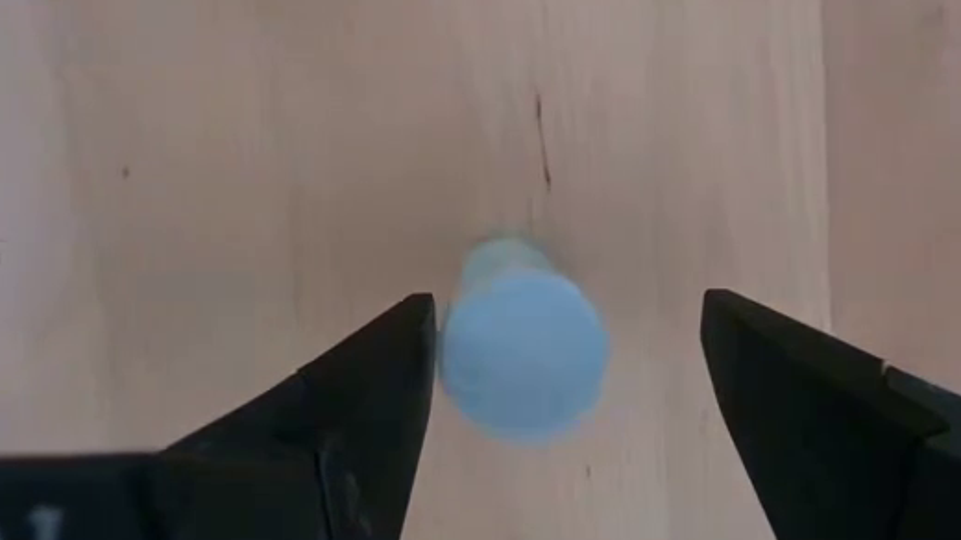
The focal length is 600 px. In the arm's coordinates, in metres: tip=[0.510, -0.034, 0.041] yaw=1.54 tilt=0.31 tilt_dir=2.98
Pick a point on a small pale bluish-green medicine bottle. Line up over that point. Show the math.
Small pale bluish-green medicine bottle: pixel (522, 355)
Spot straight below the gripper: (580, 321)
Gap right in the image ≈ -0.012 m
Gap up in the image ≈ -0.002 m
Image right, in the arm's axes = (cos(yaw), sin(yaw)) = (cos(1.54), sin(1.54)) = (0.031, 1.000)
Image up, in the arm's axes = (-sin(yaw), cos(yaw)) = (-1.000, 0.031)
Move = gap right × image right + gap up × image up = -0.012 × (0.031, 1.000) + (-0.002) × (-1.000, 0.031) = (0.002, -0.012) m
Goal = tip + move = (0.510, -0.034) + (0.002, -0.012) = (0.512, -0.046) m
Length of the move = √(0.002² + (-0.012)²) = 0.012 m
Lined up to begin with (within 0.02 m)? 0.012 < 0.02, so yes
